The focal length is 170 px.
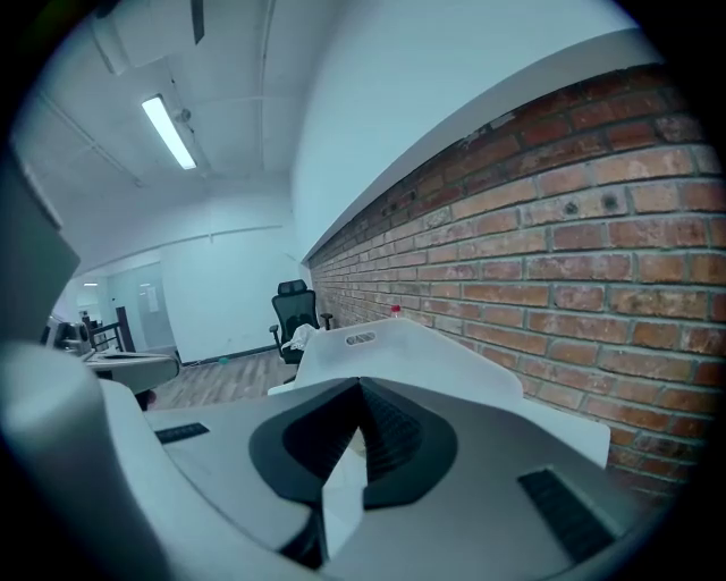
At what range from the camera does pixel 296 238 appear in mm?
2729

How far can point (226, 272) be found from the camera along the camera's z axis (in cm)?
232.7

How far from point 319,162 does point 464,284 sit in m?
1.203

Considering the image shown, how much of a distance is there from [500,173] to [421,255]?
354mm

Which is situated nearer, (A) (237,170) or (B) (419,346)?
(B) (419,346)

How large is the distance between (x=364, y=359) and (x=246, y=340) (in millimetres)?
2873

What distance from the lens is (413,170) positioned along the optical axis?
48.1 cm

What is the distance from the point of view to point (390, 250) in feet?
2.442

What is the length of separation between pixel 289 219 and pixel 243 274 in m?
1.205

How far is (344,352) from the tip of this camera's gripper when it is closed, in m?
0.334

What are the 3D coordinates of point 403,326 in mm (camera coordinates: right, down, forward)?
(105, 96, 425)

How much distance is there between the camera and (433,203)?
48.9 cm

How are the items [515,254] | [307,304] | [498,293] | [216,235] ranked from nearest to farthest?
1. [515,254]
2. [498,293]
3. [307,304]
4. [216,235]

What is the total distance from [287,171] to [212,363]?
3637 millimetres

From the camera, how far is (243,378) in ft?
5.917

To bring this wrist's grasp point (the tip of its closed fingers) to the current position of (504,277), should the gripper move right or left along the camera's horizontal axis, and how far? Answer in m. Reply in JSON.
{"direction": "right", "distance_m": 0.350}

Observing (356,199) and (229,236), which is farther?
(229,236)

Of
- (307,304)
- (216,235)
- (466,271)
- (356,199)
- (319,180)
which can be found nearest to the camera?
(466,271)

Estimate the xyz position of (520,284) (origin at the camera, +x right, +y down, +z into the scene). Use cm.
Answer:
(36.3, -1.1, 31.1)

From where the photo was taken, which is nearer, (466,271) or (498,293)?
(498,293)

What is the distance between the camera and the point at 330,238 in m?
1.508

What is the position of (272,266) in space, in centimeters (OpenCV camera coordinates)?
(-148.3, -37.8, 261.8)

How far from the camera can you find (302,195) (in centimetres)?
172.1

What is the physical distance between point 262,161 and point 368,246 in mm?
2804

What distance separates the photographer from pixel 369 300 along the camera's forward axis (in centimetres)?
100.9

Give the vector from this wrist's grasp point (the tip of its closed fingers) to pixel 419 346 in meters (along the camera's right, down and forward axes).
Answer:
(0.138, 0.081, 0.266)

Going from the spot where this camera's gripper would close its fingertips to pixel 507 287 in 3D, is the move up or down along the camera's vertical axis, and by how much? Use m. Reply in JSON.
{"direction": "up", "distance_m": 0.056}
